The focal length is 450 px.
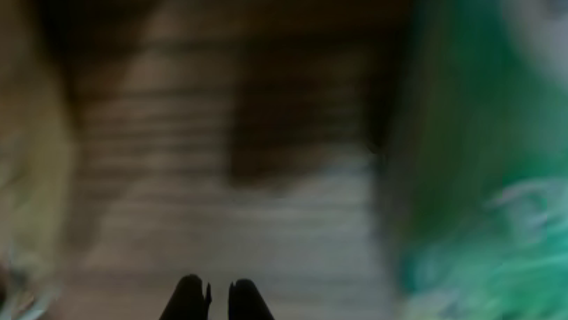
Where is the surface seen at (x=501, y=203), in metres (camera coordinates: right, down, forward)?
(0.029, 0.006, 0.065)

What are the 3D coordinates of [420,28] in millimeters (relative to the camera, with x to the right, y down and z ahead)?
(25, -25, 87)

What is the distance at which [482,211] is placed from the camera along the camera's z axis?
0.066 metres

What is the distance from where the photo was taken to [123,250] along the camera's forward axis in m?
0.130

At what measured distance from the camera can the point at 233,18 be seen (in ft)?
0.296

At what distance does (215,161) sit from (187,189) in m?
0.012

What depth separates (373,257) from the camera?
0.116 metres

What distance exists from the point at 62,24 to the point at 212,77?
0.120 ft

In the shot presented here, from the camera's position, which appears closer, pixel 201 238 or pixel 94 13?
pixel 94 13

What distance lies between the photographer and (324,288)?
0.407ft

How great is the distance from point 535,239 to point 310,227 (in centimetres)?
5.6

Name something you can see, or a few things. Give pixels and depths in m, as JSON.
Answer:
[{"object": "teal packet", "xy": [543, 165], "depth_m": 0.060}]

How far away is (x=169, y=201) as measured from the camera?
11.7 centimetres

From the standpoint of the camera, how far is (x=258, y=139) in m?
0.104

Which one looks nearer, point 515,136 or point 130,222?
point 515,136

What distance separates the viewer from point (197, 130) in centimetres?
10.5

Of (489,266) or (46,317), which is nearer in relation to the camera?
(489,266)

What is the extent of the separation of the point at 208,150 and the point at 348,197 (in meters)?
0.035
